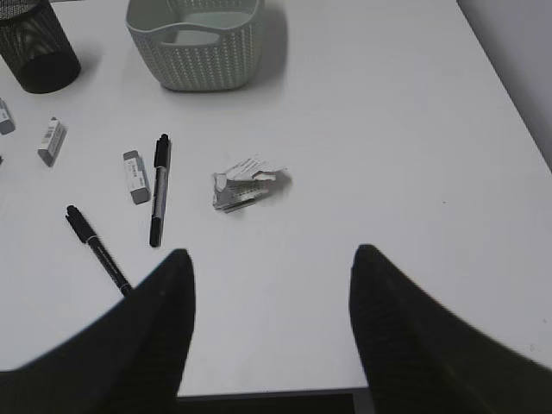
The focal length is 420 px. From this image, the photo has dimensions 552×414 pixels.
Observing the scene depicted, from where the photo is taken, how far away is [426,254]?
36.7 cm

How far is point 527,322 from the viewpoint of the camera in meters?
0.328

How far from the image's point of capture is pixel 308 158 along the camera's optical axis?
1.451 feet

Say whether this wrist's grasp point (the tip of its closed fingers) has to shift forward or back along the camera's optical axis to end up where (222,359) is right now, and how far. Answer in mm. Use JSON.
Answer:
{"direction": "forward", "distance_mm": 203}

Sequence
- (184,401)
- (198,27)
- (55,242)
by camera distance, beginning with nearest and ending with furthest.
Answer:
1. (184,401)
2. (55,242)
3. (198,27)

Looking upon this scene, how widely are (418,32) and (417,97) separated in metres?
0.130

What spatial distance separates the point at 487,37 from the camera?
56.5 cm

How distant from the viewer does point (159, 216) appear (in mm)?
399

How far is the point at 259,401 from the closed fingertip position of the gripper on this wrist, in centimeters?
23.1

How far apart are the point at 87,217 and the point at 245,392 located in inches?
8.87

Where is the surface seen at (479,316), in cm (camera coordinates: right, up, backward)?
(15.7, -9.8, -33.2)

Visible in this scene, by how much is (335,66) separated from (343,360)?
0.355m

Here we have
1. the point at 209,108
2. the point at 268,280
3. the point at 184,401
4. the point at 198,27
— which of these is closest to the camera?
the point at 184,401

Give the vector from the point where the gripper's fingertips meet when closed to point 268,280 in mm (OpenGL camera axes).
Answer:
(-6, -51, -239)

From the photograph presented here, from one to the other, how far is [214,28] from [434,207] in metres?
0.282

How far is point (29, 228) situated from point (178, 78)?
223 millimetres

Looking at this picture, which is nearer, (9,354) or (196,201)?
(9,354)

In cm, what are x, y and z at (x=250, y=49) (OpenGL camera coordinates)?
(-3.0, 15.7, -47.3)

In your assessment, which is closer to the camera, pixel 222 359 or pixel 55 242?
pixel 222 359

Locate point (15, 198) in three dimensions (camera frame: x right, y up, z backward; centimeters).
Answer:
(-26.4, -0.8, -43.0)

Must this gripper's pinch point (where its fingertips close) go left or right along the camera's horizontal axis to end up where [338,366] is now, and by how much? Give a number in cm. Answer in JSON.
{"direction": "right", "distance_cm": 4.6}

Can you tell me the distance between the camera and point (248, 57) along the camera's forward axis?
0.480 metres

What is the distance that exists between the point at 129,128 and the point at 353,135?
253 mm

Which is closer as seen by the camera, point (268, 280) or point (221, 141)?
point (268, 280)

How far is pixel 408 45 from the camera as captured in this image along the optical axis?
55.0cm

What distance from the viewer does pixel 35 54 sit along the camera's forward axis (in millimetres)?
500

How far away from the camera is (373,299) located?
0.325 ft
